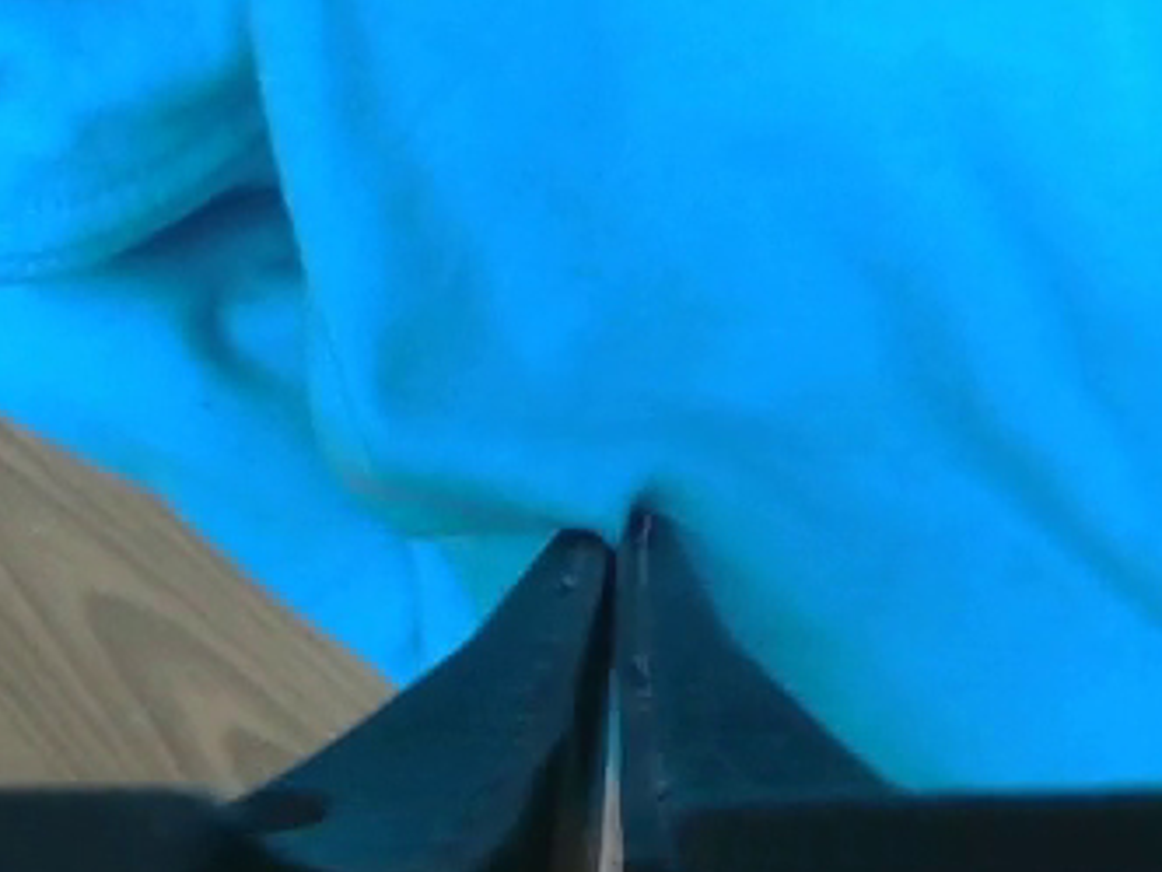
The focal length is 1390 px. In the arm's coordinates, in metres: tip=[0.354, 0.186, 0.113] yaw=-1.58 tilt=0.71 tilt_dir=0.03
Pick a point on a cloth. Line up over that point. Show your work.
Cloth: pixel (887, 54)
Where the gripper would land: (651, 401)
Error right in the picture: about 0.029 m
Error up in the picture: about 0.051 m
Picture right, in the arm's axes = (cos(yaw), sin(yaw)) = (cos(-1.58), sin(-1.58)) = (-0.009, -1.000)
Picture up, in the arm's axes = (-sin(yaw), cos(yaw)) = (1.000, -0.009)
Move = error right * picture right + error up * picture up = 0.029 * (-0.009, -1.000) + 0.051 * (1.000, -0.009) = (0.051, -0.029) m
New position = tip + move = (0.354, 0.186) + (0.051, -0.029) = (0.405, 0.157) m
Length of the move = sqrt(0.051^2 + (-0.029)^2) = 0.059 m
Lined up before moving (within 0.02 m)? 0.059 >= 0.02, so no
